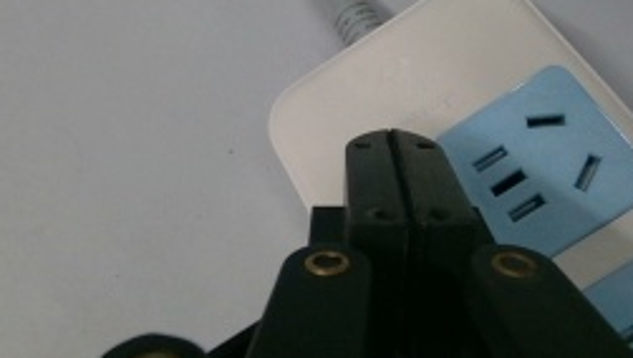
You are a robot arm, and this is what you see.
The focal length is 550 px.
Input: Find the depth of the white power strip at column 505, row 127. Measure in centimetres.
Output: 11.8
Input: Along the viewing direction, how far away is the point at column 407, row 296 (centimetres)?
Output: 7.7
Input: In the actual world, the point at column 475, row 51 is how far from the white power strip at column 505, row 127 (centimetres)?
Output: 2.0
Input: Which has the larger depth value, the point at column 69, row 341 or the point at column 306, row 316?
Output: point at column 69, row 341
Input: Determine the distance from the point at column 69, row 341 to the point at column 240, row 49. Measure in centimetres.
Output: 10.4
